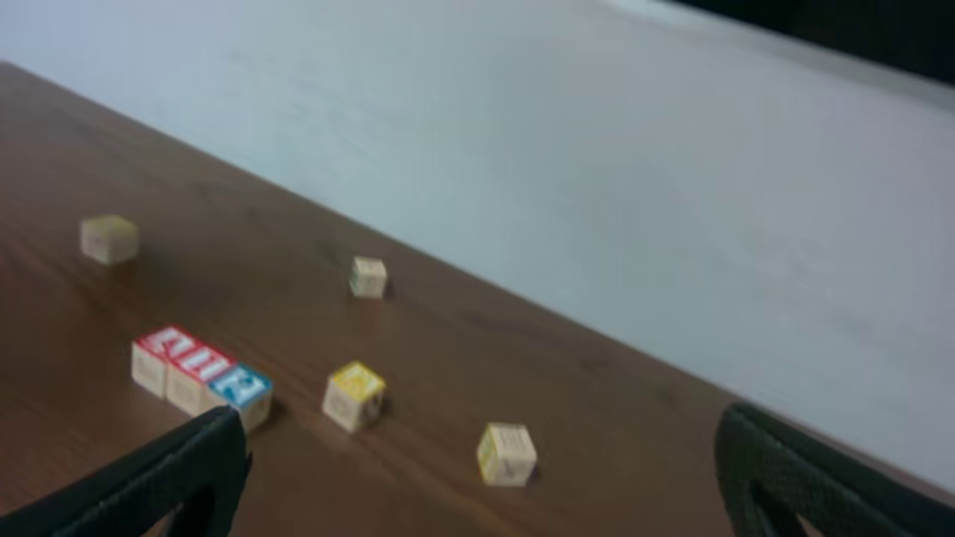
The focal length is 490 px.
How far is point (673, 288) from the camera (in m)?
0.584
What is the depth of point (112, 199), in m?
0.521
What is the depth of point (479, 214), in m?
0.636
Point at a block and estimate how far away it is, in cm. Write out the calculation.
Location: (505, 448)
Edge pixels: (506, 424), (506, 485)
Apparent span = 485 - 424 = 61 px
Physical span ≈ 4.2 cm
Distance from the camera = focal length × physical span / apparent span = 490 × 4.2 / 61 = 33.7 cm
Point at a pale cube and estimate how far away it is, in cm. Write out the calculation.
Location: (108, 231)
Edge pixels: (109, 217), (109, 263)
Apparent span = 263 - 217 = 46 px
Physical span ≈ 4.1 cm
Distance from the camera = focal length × physical span / apparent span = 490 × 4.1 / 46 = 43.7 cm
